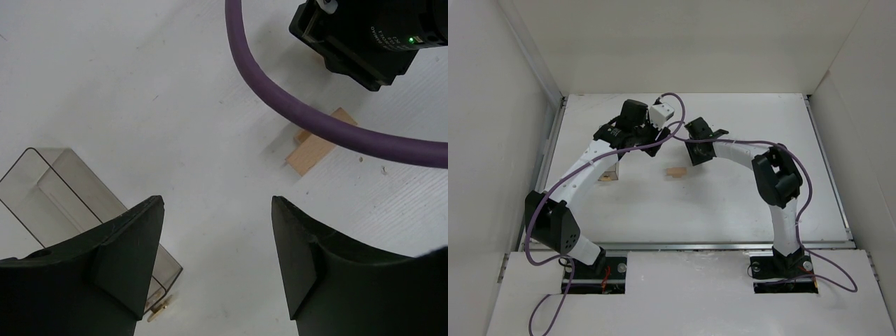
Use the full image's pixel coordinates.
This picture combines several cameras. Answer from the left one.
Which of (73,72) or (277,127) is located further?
(73,72)

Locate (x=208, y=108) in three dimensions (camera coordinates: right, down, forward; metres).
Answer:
(-0.018, -0.071, 0.333)

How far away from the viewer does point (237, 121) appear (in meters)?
0.33

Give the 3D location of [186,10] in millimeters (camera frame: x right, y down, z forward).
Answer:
(-45, -186, 328)

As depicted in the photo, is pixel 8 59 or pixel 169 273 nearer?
pixel 169 273

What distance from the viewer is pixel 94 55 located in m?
0.35

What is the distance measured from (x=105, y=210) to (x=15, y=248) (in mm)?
155

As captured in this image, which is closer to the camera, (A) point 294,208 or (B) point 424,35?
(A) point 294,208

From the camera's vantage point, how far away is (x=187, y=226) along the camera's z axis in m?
0.35

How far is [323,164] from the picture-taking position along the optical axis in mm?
317

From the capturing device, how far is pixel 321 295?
70 millimetres

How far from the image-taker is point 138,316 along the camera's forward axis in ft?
0.36

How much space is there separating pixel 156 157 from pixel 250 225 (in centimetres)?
14.3

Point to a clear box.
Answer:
(68,188)

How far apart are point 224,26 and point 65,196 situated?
11.74 inches

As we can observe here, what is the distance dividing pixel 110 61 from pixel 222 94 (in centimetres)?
14.9

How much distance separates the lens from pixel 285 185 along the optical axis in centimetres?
32.6

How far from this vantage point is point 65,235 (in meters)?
0.38
